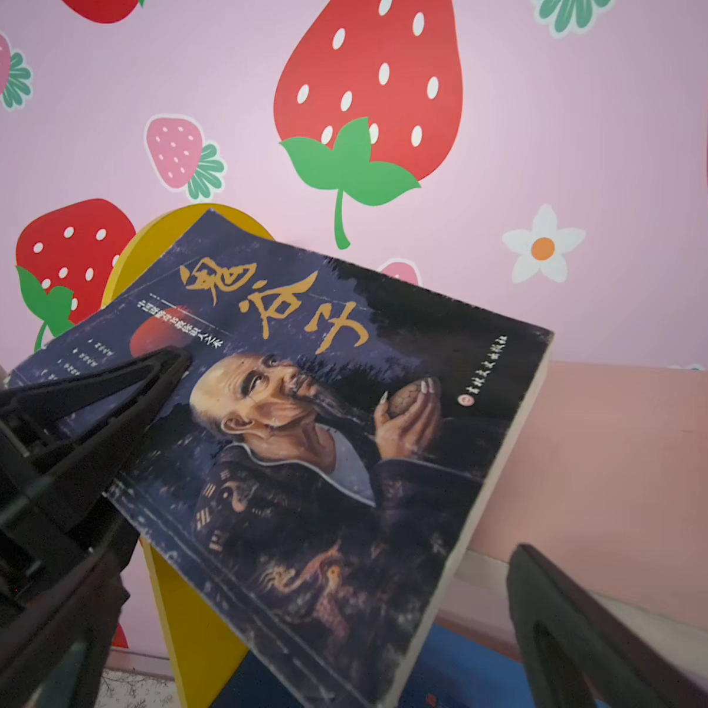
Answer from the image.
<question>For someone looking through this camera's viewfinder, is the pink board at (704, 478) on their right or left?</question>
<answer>right</answer>
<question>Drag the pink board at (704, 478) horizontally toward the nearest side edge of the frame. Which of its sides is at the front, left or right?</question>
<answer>right</answer>
